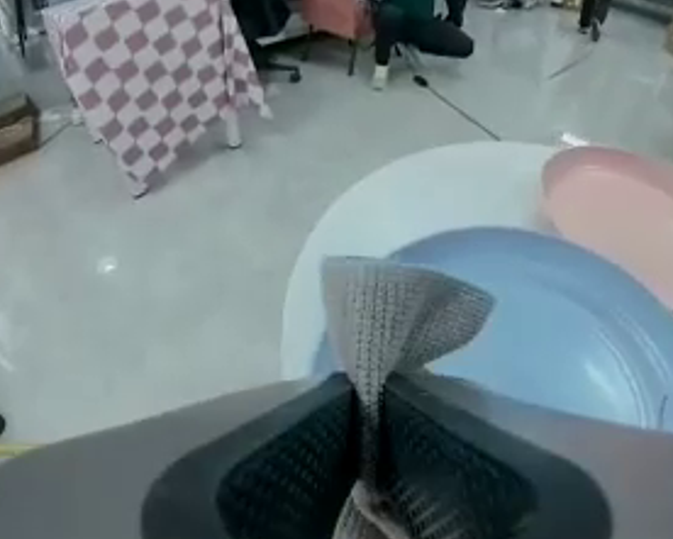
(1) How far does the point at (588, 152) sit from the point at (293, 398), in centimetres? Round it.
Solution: 42 cm
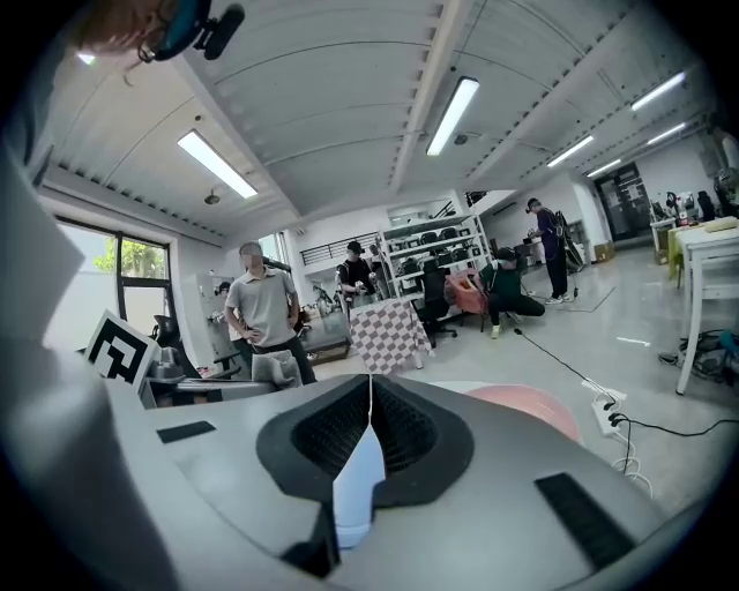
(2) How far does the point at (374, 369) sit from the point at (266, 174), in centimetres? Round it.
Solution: 258 cm
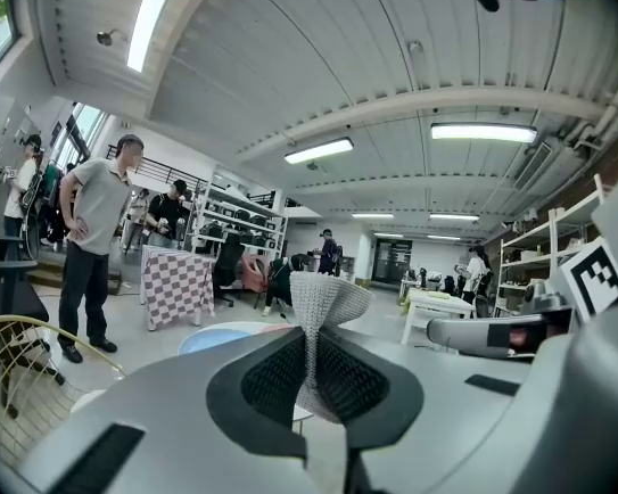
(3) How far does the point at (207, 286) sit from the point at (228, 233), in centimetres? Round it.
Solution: 141 cm
